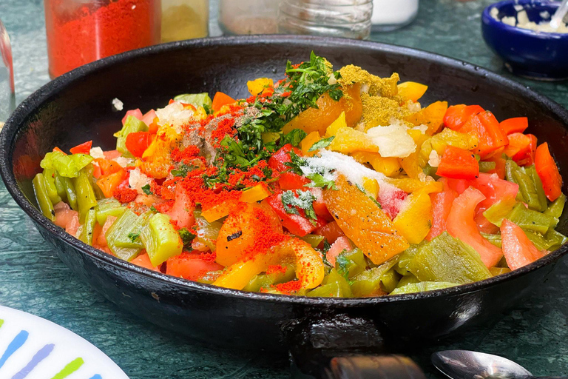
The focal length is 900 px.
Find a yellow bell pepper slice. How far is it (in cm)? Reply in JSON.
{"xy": [278, 256], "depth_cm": 41.5}
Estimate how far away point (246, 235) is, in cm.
40.8
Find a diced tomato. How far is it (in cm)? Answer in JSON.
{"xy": [470, 226], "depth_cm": 44.1}
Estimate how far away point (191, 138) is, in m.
0.464
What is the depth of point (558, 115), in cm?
49.2
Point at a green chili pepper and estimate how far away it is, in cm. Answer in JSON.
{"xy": [448, 262], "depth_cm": 41.3}
